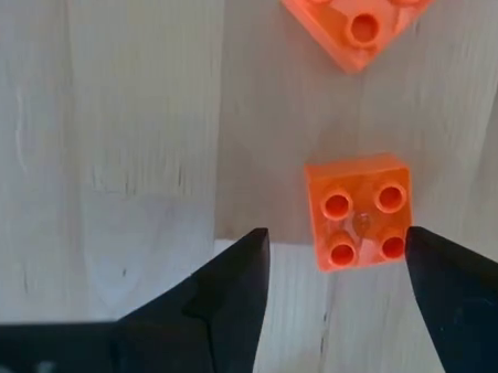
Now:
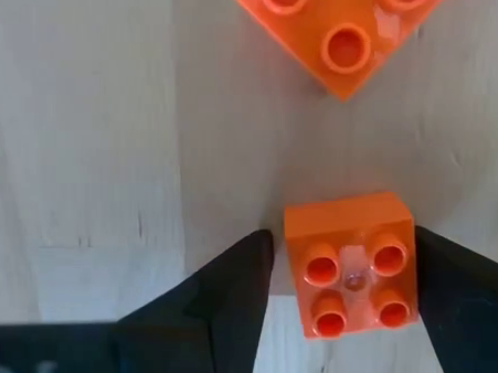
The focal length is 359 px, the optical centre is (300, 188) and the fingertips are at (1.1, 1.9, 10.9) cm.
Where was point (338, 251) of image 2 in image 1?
[350, 192]
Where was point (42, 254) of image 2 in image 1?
[93, 197]
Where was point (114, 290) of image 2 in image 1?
[150, 234]
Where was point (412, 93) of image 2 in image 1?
[411, 73]
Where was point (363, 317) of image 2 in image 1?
[369, 250]
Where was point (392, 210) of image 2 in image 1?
[393, 161]
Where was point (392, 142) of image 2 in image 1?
[394, 113]
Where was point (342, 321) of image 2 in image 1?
[352, 252]
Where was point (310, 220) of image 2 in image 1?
[328, 167]
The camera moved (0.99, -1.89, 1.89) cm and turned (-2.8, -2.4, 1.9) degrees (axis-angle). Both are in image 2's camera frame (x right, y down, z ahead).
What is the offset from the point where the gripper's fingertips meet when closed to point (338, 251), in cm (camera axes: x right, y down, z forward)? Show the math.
Same point in image 1: (350, 192)
Lens distortion: small
Without the rotation = (350, 192) rotated by (2.8, 2.4, -1.9) degrees = (365, 172)
Parallax in y = 172 - 251 = -79 px
Pixels from centre = 172 - 188 = -16 px
Depth = (focal length · move down - pixels from centre · move ahead) / parallax = (359 · (-1.89) - (-16) · 1.89) / (-79) = (-678.51 - (-30.24)) / (-79) = -648.27 / (-79) = 8.2 cm
Right of the camera = (x - centre x) · depth / focal length = (338 - 300) · 8.2 / 359 = 0.9 cm
Down from the camera = (y - centre y) · depth / focal length = (251 - 188) · 8.2 / 359 = 1.4 cm
From the fingertips = (right, down, depth) - fingertips = (0.9, 1.4, 8.2) - (1.1, 1.9, 10.9) = (-0.2, -0.5, -2.7) cm
Between the fingers? maybe
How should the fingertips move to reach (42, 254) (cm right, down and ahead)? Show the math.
Same point in image 1: (93, 197)
Lens distortion: small
Without the rotation = (93, 197) rotated by (2.8, 2.4, -1.9) degrees = (113, 186)
Parallax in x = 113 - 42 = 71 px
Pixels from centre = 113 - 300 = -187 px
Depth = (focal length · move right - pixels from centre · move ahead) / parallax = (359 · 0.99 - (-187) · 1.89) / 71 = (355.41 - (-353.43)) / 71 = 708.84 / 71 = 10.0 cm
Right of the camera ≈ -7.3 cm
Down from the camera ≈ 1.9 cm
From the fingertips = (right, down, depth) - fingertips = (-7.3, 1.9, 10.0) - (1.1, 1.9, 10.9) = (-8.4, 0.0, -0.9) cm
Between the fingers? no
